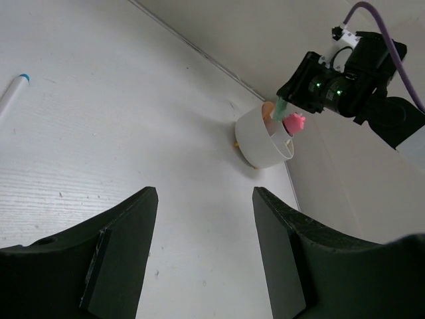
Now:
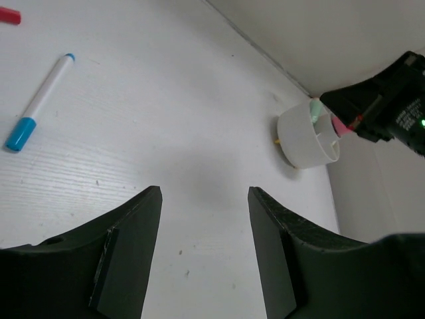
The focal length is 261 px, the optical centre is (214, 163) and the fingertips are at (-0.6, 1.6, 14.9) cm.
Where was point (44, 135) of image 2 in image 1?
[2, 153]
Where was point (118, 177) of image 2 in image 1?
[81, 188]
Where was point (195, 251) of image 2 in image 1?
[163, 252]
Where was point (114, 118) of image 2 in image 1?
[73, 133]
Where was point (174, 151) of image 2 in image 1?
[136, 160]
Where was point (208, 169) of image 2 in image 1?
[171, 174]
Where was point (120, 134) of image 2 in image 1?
[81, 147]
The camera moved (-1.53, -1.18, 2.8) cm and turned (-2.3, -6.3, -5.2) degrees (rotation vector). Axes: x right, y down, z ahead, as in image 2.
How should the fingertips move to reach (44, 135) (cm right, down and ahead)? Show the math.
In image 1: (2, 153)
Lens distortion: small
With the camera's turn undone = (2, 153) rotated by (2.3, 6.3, 5.2) degrees = (47, 127)
Shift in y = 127 − 135 = -8 px, too small to triangulate
Depth by eye ≈ 24.3 cm
Right of the camera ≈ -16.1 cm
Down from the camera ≈ -2.6 cm
From the fingertips = (right, down, depth) − fingertips = (-16.1, -2.6, 24.3) − (-0.6, 1.6, 14.9) = (-15.5, -4.2, 9.4) cm
Between the fingers? no
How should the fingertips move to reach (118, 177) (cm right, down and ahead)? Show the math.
In image 1: (81, 188)
Lens distortion: small, but the shift is too small to rely on once the turn is undone
Depth by eye ≈ 28.8 cm
Right of the camera = (x − centre x) × depth ÷ focal length = (118 − 214) × 28.8 ÷ 261 = -10.6 cm
Down from the camera = (y − centre y) × depth ÷ focal length = (177 − 163) × 28.8 ÷ 261 = 1.5 cm
From the fingertips = (right, down, depth) − fingertips = (-10.6, 1.5, 28.8) − (-0.6, 1.6, 14.9) = (-10.0, -0.1, 13.9) cm
Between the fingers? no
